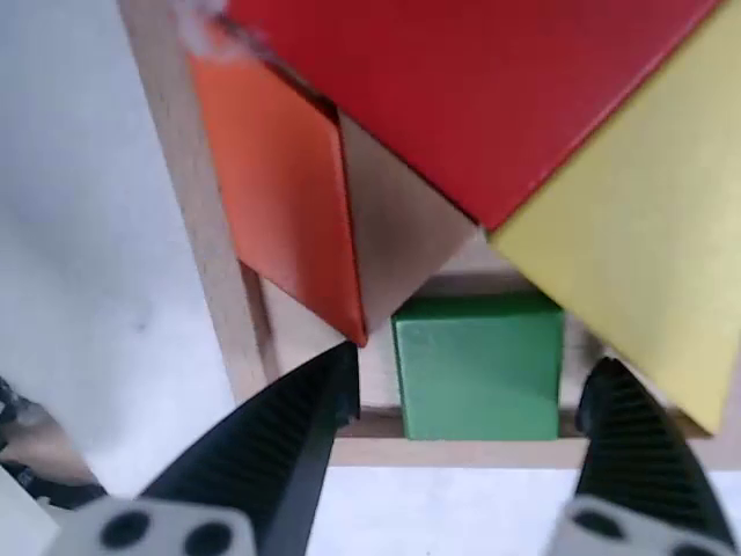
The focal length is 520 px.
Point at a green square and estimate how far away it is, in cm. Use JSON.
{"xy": [477, 365], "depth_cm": 12.6}
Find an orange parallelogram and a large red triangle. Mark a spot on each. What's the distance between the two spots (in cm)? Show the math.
Orange parallelogram: pixel (284, 197), depth ≈ 11.1 cm
Large red triangle: pixel (486, 94), depth ≈ 9.7 cm
Gap across the image ≈ 4.3 cm
Depth gap = 11.1 − 9.7 = 1.4 cm
Distance = √(gap across the image² + depth gap²) = √(4.3² + 1.4²) = 4.5 cm
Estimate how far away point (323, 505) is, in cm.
16.4
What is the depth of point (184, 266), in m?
0.127
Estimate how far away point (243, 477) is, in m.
0.085
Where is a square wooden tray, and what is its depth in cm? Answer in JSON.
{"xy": [198, 232], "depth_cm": 11.9}
